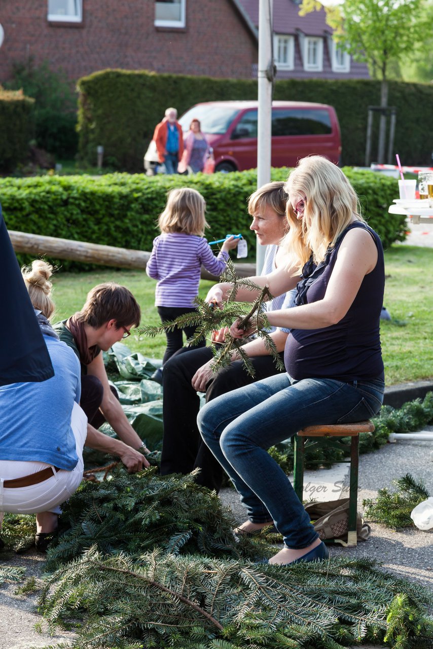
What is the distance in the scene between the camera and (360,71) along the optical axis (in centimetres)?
3903

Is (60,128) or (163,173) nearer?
(163,173)

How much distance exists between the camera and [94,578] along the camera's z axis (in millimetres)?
2680

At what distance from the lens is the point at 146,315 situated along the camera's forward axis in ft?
24.3

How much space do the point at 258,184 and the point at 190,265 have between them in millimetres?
862

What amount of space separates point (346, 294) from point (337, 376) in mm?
377

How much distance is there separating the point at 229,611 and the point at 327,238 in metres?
1.53

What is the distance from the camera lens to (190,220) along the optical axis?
5.53 meters

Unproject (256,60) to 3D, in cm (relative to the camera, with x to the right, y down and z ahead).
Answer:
(158, -1035, 2998)

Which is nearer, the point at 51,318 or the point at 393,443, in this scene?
the point at 51,318

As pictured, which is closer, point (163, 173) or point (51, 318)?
point (51, 318)

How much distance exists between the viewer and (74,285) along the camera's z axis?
8945 millimetres

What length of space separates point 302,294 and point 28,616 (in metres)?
1.66

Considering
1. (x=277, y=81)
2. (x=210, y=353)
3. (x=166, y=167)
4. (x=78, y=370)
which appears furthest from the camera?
(x=277, y=81)

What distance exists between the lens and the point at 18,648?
252 cm

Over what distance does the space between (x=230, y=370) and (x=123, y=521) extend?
37.3 inches

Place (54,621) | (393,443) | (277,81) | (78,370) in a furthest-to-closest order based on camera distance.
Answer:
(277,81), (393,443), (78,370), (54,621)

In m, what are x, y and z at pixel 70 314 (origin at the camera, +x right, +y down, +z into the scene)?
(-1.38, -0.10, 7.23)

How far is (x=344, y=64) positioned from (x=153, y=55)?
606 inches

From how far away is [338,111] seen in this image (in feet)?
92.0

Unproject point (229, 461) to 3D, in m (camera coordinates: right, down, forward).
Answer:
(0.06, 0.56, 3.16)

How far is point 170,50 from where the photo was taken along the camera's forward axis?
89.4 feet

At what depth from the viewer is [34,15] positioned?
25.2 m
